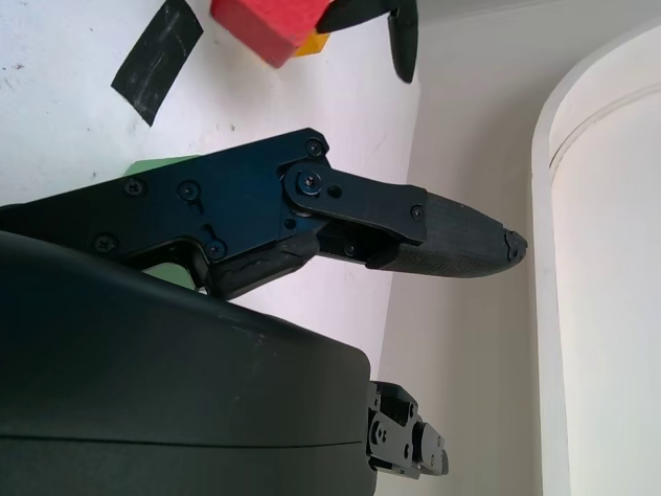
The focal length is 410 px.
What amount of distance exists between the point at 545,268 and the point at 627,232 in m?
0.38

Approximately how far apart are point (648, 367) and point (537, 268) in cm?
31.6

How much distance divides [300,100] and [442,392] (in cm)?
70.8

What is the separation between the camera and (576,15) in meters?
1.55

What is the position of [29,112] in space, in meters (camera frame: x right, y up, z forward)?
(-0.124, 0.056, 0.170)

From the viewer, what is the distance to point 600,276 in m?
0.98

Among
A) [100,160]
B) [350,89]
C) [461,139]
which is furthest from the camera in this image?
[461,139]

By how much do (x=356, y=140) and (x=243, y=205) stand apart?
53.5 cm

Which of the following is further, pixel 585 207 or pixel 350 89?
pixel 585 207

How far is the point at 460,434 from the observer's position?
32.49 inches

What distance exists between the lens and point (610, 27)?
1439mm

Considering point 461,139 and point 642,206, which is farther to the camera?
point 461,139

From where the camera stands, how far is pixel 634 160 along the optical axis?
1141 mm

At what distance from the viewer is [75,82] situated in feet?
0.62

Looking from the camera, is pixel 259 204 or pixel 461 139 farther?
pixel 461 139

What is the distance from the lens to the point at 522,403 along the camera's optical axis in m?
0.82

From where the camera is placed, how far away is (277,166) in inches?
3.55

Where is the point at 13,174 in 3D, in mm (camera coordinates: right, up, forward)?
(-127, 29, 165)

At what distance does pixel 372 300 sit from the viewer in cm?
66.3

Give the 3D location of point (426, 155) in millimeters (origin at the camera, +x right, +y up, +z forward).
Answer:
(312, 302, 1337)

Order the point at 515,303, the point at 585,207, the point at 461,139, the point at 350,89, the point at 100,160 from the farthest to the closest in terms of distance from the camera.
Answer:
1. the point at 461,139
2. the point at 585,207
3. the point at 515,303
4. the point at 350,89
5. the point at 100,160

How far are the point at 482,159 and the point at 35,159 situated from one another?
1.26 meters

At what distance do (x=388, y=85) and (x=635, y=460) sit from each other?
85.0 centimetres
